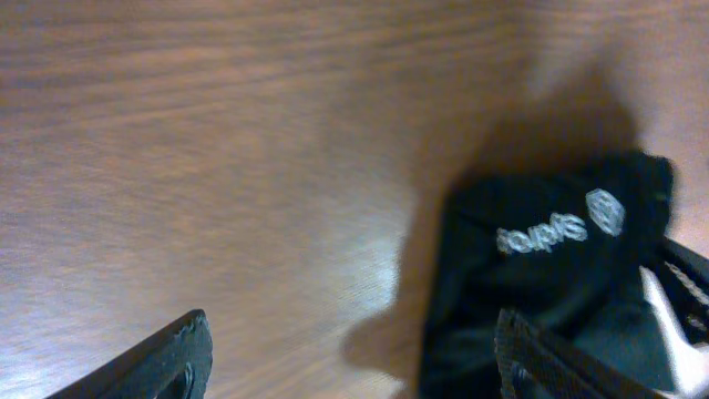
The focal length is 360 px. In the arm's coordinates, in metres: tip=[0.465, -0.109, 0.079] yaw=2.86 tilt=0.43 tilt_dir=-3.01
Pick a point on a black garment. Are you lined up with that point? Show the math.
Black garment: pixel (550, 237)
Where the gripper would land: (282, 222)
Gap right in the picture ≈ 0.142 m
Gap up in the picture ≈ -0.017 m
Picture right, in the arm's axes = (cos(yaw), sin(yaw)) = (cos(2.86), sin(2.86)) = (-0.961, 0.278)
Picture up, in the arm's axes = (-sin(yaw), cos(yaw)) = (-0.278, -0.961)
Move = gap right × picture right + gap up × picture up = 0.142 × (-0.961, 0.278) + (-0.017) × (-0.278, -0.961) = (-0.132, 0.056) m
Goal = tip + move = (0.465, -0.109) + (-0.132, 0.056) = (0.333, -0.053) m
Distance to move = √((-0.132)² + 0.056²) = 0.143 m
Lined up (within 0.02 m)? 0.143 ≥ 0.02, so no
